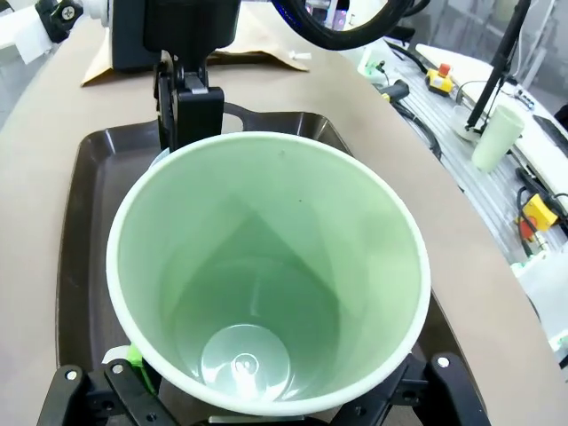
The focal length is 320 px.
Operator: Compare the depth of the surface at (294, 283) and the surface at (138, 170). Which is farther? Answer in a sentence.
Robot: The surface at (138, 170) is further away.
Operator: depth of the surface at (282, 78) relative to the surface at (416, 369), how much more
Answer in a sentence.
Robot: That's about 38.8 cm.
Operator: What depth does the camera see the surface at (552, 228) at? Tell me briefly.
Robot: Approximately 56.6 cm.
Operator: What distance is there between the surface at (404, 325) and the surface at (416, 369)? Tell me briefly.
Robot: Just about 3.0 cm.
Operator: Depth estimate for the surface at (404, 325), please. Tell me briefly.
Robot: Roughly 7.8 cm from the viewpoint.
